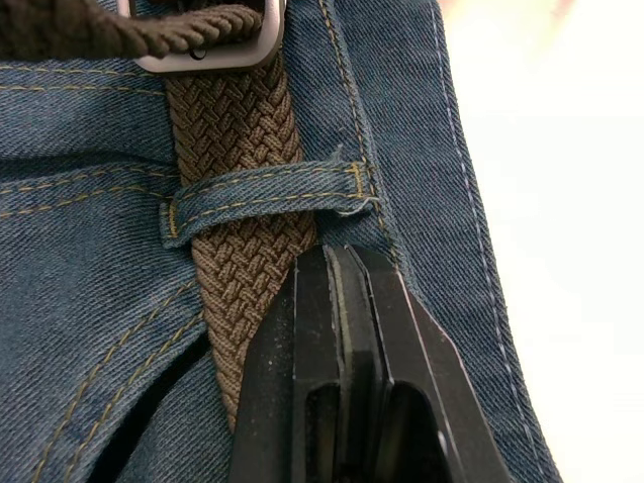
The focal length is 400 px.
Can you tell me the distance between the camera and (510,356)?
90mm

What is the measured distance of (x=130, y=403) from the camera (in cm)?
7.6

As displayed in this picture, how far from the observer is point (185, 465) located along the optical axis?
0.251 ft

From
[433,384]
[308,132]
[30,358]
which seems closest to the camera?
[433,384]

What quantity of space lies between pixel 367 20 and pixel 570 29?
0.096 m

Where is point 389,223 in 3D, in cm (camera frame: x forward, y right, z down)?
(9.4, 1.6, -0.4)

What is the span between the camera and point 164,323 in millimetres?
84

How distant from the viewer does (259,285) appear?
88 mm

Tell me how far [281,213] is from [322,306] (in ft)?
0.106

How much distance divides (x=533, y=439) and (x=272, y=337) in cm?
6.6

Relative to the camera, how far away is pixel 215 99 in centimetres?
9.6

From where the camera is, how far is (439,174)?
106 mm

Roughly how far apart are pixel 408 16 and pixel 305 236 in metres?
0.072

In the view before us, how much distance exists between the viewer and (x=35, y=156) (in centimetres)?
9.1

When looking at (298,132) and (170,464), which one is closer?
(170,464)

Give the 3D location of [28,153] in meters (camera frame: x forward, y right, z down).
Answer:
(0.090, -0.068, -0.020)

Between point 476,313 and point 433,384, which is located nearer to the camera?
point 433,384

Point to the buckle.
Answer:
(202, 54)

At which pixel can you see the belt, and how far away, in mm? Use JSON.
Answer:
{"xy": [238, 120], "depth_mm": 96}
